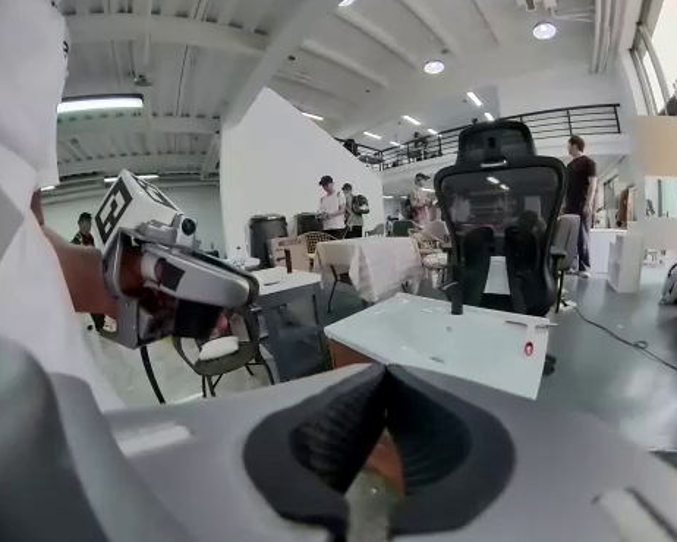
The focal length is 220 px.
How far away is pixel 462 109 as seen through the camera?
16.811 feet

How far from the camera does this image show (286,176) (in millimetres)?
3865

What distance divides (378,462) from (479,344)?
2.474 feet

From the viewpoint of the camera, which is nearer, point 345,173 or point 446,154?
point 345,173

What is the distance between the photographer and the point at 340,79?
559.9 cm

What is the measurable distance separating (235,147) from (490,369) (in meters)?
3.935

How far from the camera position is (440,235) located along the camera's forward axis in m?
2.484

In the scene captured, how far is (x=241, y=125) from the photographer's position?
10.181 ft

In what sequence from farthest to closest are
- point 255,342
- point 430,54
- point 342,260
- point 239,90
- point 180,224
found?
point 430,54 > point 239,90 > point 342,260 > point 255,342 > point 180,224

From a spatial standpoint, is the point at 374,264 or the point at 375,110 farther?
the point at 375,110

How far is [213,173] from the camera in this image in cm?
520.8

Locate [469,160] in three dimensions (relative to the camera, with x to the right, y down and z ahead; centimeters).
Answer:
(50.8, -44.5, 71.5)

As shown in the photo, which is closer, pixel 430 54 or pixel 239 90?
pixel 239 90

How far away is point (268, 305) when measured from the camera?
53.06 inches

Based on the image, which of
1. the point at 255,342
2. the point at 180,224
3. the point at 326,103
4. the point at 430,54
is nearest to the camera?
the point at 180,224

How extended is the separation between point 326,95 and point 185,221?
26.420ft

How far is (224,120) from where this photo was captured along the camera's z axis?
2.736m

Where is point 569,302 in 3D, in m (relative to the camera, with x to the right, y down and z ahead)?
(2.097, 0.337, 1.365)

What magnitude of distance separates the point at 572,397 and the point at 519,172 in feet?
3.550

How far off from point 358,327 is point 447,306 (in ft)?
1.174

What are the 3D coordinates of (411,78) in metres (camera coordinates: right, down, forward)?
(1.952, -5.920, 5.134)

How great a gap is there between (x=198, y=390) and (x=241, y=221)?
2389 millimetres

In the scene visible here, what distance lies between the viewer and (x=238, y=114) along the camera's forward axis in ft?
8.505
